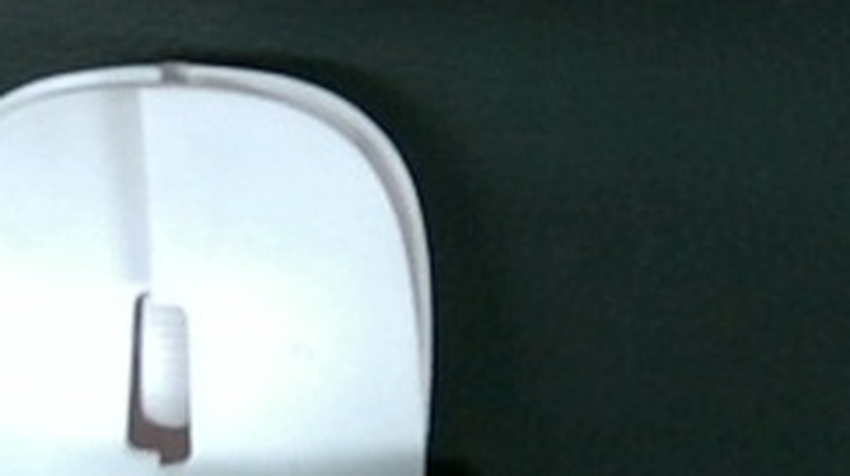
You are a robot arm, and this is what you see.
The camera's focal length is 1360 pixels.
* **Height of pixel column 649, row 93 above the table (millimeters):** 0
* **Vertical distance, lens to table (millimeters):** 155
